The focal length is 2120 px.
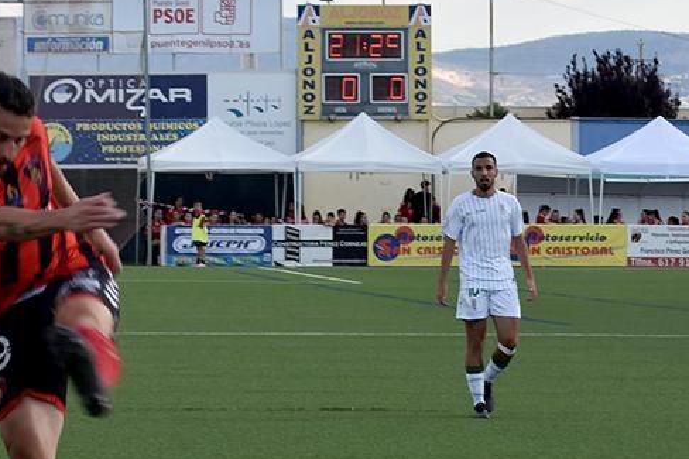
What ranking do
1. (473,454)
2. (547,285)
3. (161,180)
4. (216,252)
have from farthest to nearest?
1. (161,180)
2. (216,252)
3. (547,285)
4. (473,454)

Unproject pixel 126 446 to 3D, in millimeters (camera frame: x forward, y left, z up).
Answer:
(13764, 1424, -1420)

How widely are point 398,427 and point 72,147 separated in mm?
46991

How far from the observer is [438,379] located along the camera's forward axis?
64.8 ft

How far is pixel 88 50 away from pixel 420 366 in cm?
5353

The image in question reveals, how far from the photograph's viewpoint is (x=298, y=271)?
48.2 meters

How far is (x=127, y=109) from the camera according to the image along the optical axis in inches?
2460

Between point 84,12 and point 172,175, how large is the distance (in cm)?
1363

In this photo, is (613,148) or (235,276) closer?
(235,276)

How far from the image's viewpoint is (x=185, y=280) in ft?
138

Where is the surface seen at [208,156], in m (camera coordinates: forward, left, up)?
(52.11, 3.36, 1.81)

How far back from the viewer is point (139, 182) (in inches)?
2208

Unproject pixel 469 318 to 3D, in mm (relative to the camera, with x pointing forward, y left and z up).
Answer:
(16509, -970, -692)

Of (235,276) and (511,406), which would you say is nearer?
(511,406)

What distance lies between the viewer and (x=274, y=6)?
7452 cm

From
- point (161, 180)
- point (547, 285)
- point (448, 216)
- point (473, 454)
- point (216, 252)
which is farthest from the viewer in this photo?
point (161, 180)

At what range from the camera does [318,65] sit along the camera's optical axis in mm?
66704

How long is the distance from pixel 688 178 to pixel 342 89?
1633 cm

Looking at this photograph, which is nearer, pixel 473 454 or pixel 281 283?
pixel 473 454

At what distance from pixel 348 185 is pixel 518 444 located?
50732 mm

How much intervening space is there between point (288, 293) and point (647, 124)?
900 inches

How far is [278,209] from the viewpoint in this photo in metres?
60.9

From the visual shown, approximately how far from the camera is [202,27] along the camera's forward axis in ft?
242
